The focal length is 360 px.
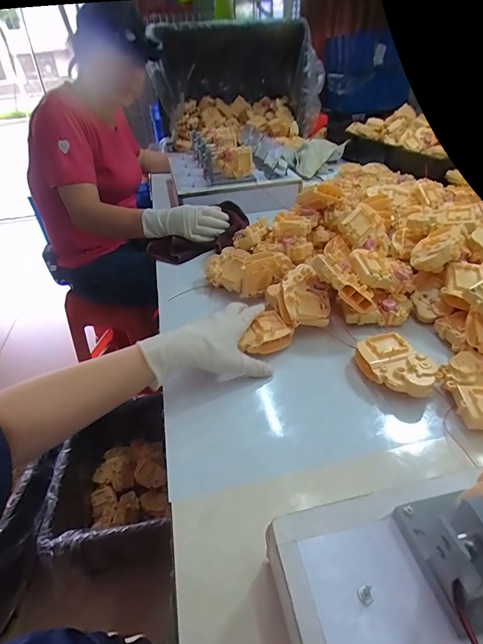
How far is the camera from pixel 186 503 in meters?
0.329

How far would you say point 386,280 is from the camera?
50.5 cm

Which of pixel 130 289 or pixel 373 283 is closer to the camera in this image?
pixel 373 283

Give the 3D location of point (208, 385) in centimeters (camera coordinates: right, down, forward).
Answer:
(-4.2, 8.0, 44.6)

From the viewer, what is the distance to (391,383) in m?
0.409

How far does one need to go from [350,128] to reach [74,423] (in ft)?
4.511

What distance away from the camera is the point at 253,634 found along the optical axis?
257mm

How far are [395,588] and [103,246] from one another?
96.5 centimetres

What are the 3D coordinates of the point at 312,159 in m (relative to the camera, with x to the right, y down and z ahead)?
(0.226, -0.522, 1.140)

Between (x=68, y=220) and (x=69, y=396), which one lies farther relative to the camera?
(x=68, y=220)

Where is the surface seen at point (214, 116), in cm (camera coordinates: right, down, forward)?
(-10.7, -82.3, 142.1)

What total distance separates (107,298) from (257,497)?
935 mm

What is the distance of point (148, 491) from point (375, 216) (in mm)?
985

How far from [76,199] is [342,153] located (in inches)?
34.98

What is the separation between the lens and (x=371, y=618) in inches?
8.01

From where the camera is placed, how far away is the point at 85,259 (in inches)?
39.89

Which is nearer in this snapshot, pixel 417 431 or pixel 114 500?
pixel 417 431

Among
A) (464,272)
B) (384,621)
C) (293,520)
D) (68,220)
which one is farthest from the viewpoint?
(68,220)

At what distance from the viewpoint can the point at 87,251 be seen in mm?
990

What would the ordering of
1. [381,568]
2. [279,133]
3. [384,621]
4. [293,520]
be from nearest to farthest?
[384,621]
[381,568]
[293,520]
[279,133]

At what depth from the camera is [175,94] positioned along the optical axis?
150.5cm

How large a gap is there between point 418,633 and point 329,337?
0.356 meters

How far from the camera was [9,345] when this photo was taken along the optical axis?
2.167 meters
